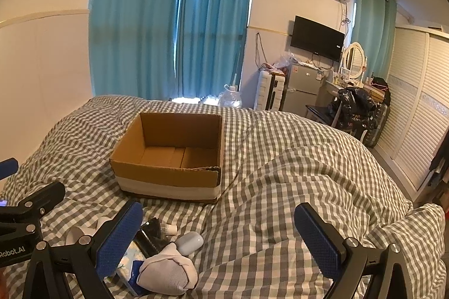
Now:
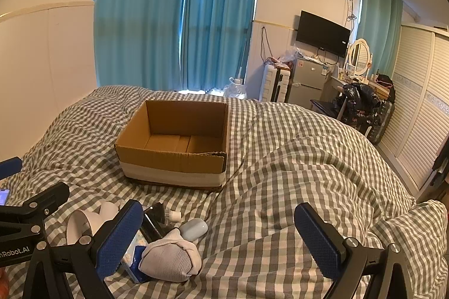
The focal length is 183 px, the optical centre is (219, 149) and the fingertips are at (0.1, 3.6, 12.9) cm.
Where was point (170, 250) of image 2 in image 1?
[167, 266]
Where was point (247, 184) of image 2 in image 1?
[241, 197]
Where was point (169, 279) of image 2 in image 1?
[167, 293]
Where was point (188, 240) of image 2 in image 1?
[184, 254]
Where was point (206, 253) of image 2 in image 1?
[202, 266]
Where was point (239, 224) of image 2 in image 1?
[233, 239]
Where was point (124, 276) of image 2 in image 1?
[123, 289]
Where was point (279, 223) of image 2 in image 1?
[273, 237]
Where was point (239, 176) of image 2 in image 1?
[234, 188]
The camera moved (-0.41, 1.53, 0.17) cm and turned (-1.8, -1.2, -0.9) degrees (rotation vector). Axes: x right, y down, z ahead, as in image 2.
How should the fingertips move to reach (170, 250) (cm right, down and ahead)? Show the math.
In image 1: (167, 266)
Lens distortion: too large to triangulate
Estimated depth ≈ 18.6 cm
Right of the camera ≈ -5.7 cm
Down from the camera ≈ 11.9 cm
Offset = (right, down, depth) − fingertips = (-5.7, 11.9, 18.6) − (0.1, 3.6, 12.9) = (-5.8, 8.3, 5.7) cm
Between the fingers? no
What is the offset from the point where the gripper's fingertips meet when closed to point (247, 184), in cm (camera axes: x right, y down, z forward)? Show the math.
In image 1: (241, 197)
Lens distortion: small
Corrected for the turn = (241, 197) rotated by (1.8, 1.2, 0.9) degrees = (244, 191)
Shift in y = 191 − 184 = 7 px, too small to triangulate
Estimated depth ≈ 35.8 cm
Right of the camera ≈ 5.6 cm
Down from the camera ≈ 7.1 cm
Offset = (right, down, depth) − fingertips = (5.6, 7.1, 35.8) − (0.1, 3.6, 12.9) = (5.5, 3.5, 22.9) cm
Between the fingers? no
